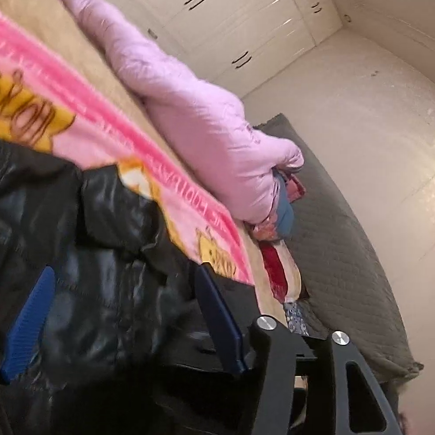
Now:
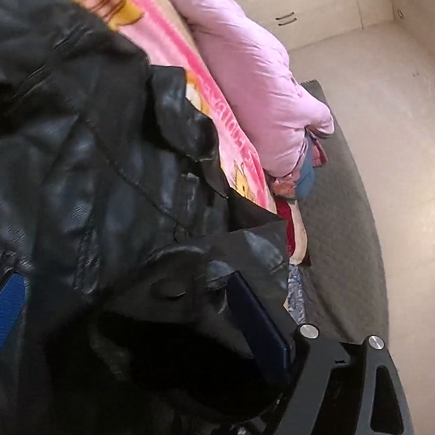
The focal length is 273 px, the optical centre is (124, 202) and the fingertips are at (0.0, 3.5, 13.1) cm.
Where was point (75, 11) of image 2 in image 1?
out of view
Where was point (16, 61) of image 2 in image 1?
out of view
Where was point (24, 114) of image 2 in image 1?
out of view
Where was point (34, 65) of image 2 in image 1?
out of view
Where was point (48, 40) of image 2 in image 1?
out of view
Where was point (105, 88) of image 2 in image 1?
[32, 213]
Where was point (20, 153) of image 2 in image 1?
out of view
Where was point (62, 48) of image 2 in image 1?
out of view
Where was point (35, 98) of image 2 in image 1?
out of view
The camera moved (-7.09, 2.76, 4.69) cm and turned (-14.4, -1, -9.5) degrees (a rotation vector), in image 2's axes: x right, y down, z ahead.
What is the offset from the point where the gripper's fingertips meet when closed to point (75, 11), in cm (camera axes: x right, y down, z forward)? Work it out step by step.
In image 1: out of view, so can't triangulate
Depth ≈ 18.7 cm
Right of the camera ≈ -4.1 cm
Down from the camera ≈ -16.2 cm
From the fingertips = (right, down, depth) - fingertips = (-4.1, -16.2, 18.7) - (0.0, 3.5, 13.1) = (-4.1, -19.7, 5.6) cm
Between the fingers? no
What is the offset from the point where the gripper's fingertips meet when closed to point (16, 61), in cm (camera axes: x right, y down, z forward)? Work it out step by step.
In image 1: out of view, so can't triangulate
Depth ≈ 13.2 cm
Right of the camera ≈ -6.1 cm
Down from the camera ≈ -8.0 cm
From the fingertips = (right, down, depth) - fingertips = (-6.1, -8.0, 13.2) - (0.0, 3.5, 13.1) = (-6.1, -11.5, 0.1) cm
Between the fingers? no
